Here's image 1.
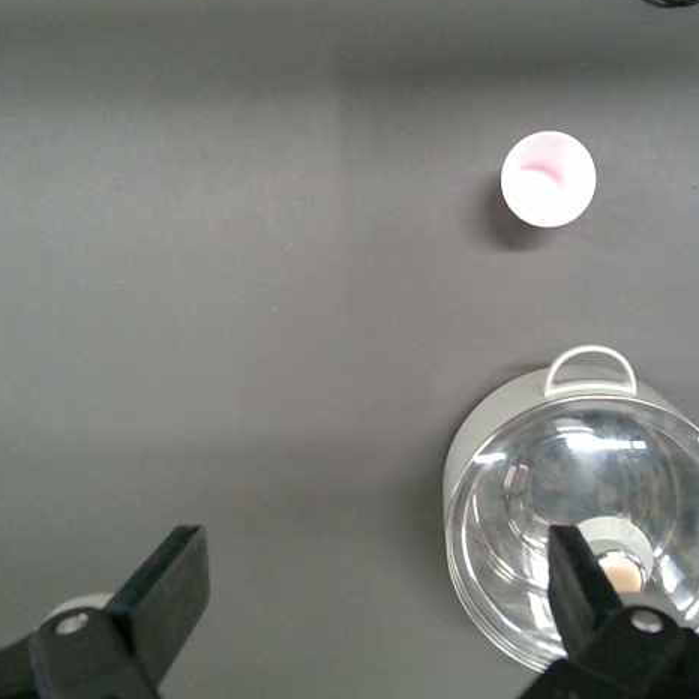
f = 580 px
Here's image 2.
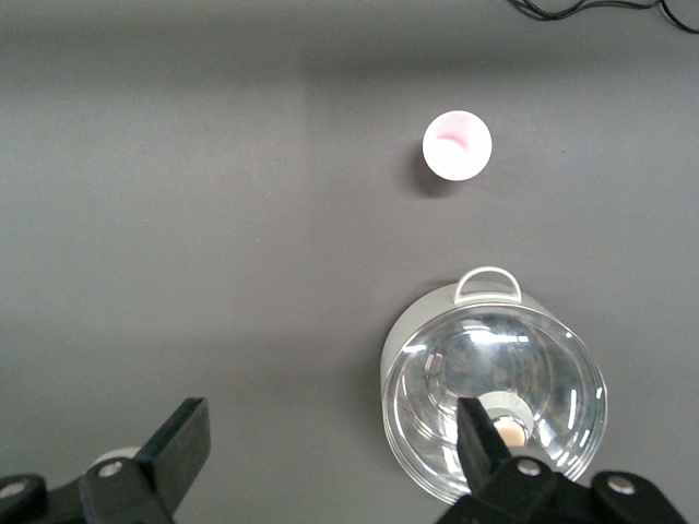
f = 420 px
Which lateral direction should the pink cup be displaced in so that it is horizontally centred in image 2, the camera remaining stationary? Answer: left
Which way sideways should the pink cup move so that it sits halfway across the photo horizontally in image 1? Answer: left
